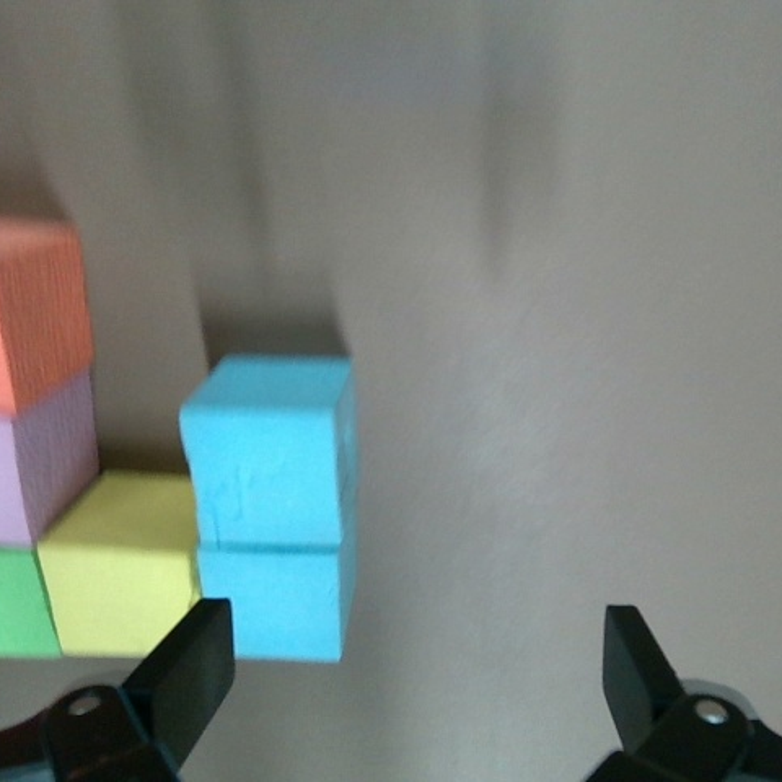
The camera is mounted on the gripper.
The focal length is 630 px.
Q1. Tell me the horizontal and vertical moves to align the end effector with the light blue block @ 267,427. A rough figure will do.
A1. 6 cm to the left and 4 cm up

Q2. How far does the arm still need to advance before the fingertips are even with the light blue block @ 267,427? A rough figure will do.
A2. 7 cm

Q3. how far till the fingertips are even with the yellow block @ 119,571
A rough figure will do.
A3. 9 cm

